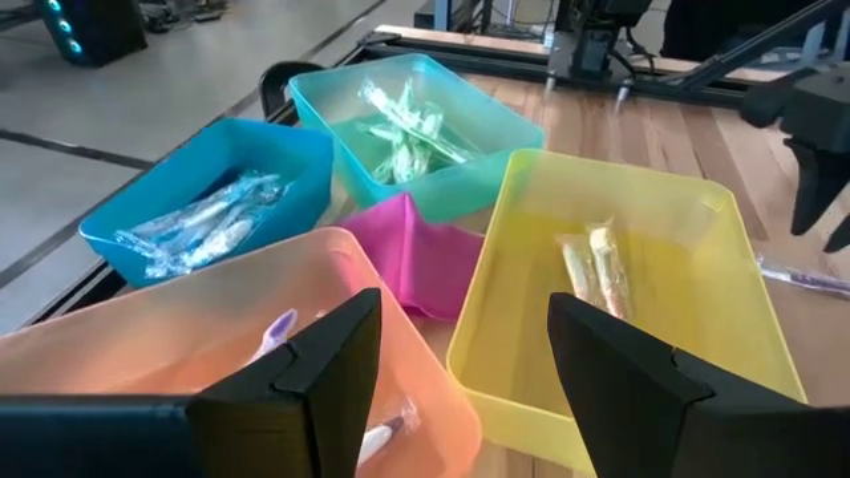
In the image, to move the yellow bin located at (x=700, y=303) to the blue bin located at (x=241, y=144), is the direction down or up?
Up
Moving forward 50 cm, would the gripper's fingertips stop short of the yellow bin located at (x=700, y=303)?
No
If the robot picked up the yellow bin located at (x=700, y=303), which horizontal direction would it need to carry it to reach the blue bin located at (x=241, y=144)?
Left
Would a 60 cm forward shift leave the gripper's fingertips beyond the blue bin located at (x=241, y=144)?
Yes
